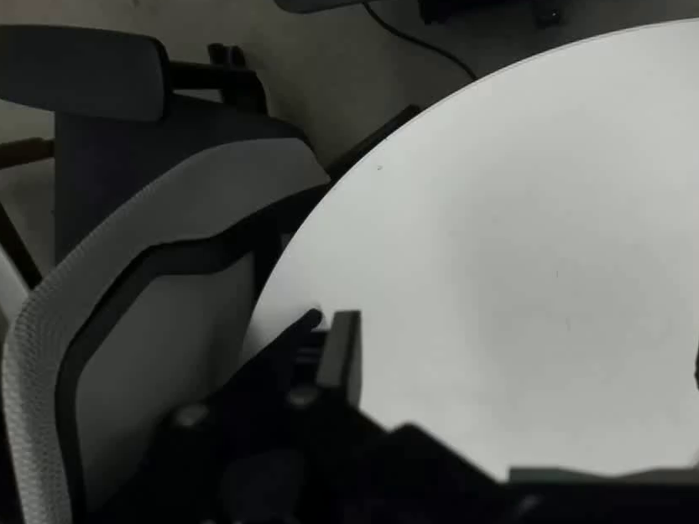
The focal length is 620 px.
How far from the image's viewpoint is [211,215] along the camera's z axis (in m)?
0.608

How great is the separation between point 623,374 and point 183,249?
0.406 m

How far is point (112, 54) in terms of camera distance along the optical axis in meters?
0.770

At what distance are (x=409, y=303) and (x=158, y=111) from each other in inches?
16.10

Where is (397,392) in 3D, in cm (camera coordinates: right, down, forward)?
(4.9, 13.2, 61.8)

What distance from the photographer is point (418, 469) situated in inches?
3.46

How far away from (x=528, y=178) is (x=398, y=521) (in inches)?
18.42

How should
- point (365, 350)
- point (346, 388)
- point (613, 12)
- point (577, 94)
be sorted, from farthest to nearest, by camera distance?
1. point (613, 12)
2. point (365, 350)
3. point (577, 94)
4. point (346, 388)

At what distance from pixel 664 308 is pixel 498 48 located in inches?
36.64

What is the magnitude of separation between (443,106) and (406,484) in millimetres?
478

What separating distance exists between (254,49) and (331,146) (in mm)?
281

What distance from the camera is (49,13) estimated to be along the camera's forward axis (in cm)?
159.8

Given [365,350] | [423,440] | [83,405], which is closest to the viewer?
[423,440]

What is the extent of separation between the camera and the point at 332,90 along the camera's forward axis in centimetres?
143.2

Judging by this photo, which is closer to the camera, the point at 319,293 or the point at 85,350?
the point at 85,350

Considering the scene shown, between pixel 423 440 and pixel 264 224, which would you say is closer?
pixel 423 440

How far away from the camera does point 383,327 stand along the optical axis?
23.74 inches

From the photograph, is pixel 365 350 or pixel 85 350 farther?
pixel 365 350

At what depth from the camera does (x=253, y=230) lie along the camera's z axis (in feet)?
2.168

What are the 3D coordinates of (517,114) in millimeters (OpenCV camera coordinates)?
(142, -125, 509)

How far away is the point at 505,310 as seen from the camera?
1.835ft

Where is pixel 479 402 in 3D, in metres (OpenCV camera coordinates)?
(0.128, 0.138, 0.593)

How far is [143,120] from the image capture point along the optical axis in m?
0.779
